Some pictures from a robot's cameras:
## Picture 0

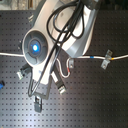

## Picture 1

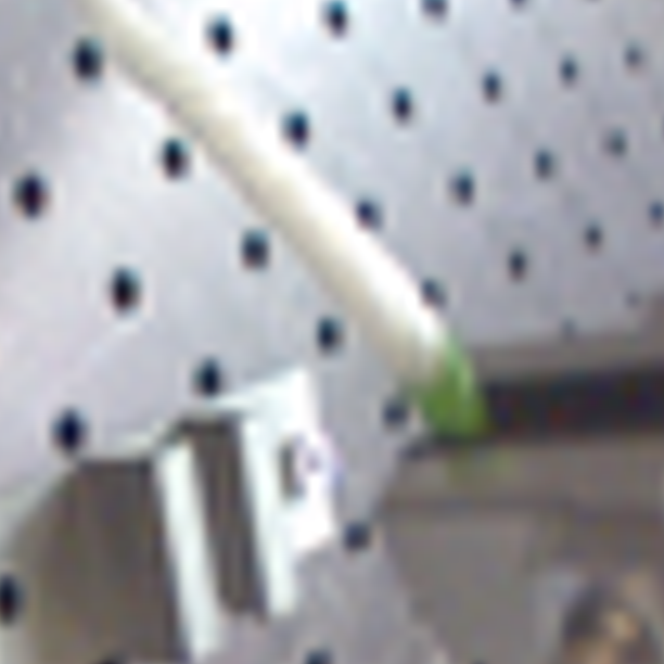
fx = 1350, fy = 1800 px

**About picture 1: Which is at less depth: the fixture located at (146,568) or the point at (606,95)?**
fixture located at (146,568)

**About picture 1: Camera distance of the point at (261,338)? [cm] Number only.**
28.4

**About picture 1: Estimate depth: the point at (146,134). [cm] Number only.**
26.6

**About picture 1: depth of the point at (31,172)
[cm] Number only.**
24.7

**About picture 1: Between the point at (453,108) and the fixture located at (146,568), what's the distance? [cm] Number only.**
13.7

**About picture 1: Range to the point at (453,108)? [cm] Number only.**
33.1

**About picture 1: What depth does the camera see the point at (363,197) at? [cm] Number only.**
30.7

